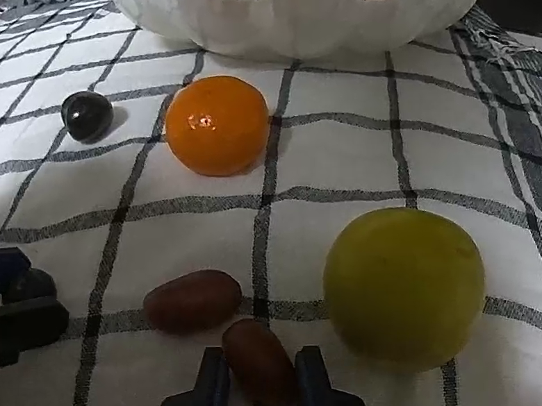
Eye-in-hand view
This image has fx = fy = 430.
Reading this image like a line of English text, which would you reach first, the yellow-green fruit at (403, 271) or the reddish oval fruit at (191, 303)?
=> The reddish oval fruit.
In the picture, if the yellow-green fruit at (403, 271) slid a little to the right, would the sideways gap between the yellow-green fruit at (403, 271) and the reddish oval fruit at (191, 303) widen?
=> Yes.
